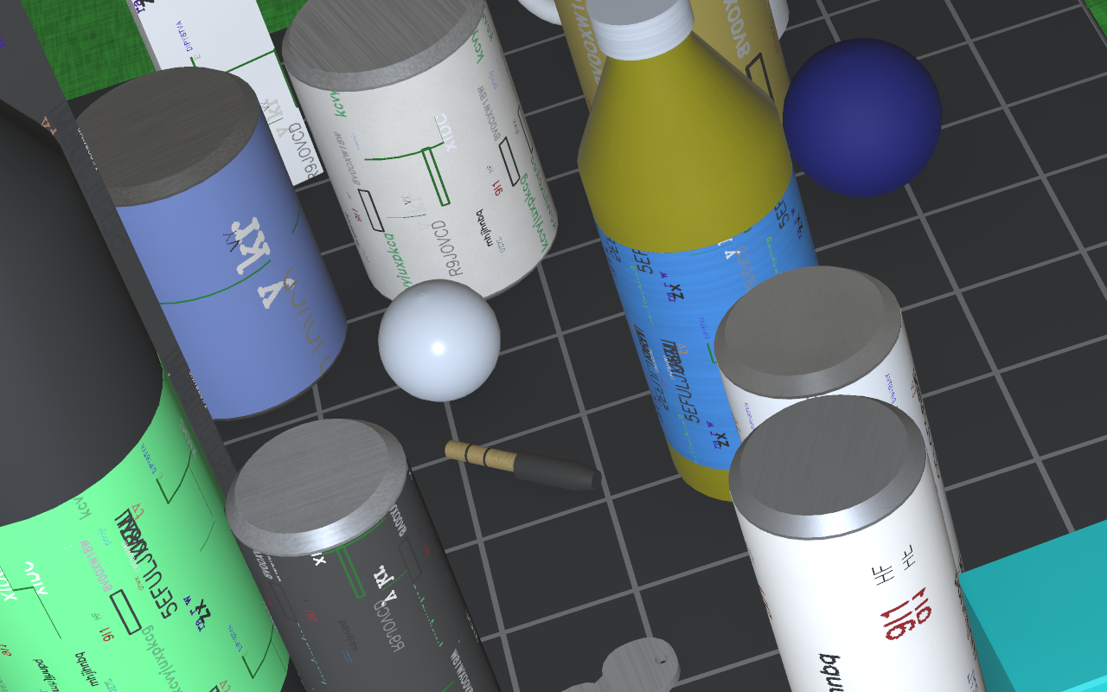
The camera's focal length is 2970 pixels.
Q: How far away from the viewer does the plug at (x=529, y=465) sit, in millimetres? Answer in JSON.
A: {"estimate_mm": 998}
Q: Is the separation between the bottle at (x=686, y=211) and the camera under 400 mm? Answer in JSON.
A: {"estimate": false}
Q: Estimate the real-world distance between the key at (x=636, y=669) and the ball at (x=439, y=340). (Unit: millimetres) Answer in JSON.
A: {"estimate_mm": 153}
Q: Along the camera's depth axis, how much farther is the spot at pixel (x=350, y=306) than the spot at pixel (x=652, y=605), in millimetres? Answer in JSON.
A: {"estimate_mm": 154}
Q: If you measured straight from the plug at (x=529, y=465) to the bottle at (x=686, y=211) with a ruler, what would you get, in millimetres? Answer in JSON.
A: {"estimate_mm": 143}
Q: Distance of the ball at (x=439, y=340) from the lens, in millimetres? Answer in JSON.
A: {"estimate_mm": 1018}
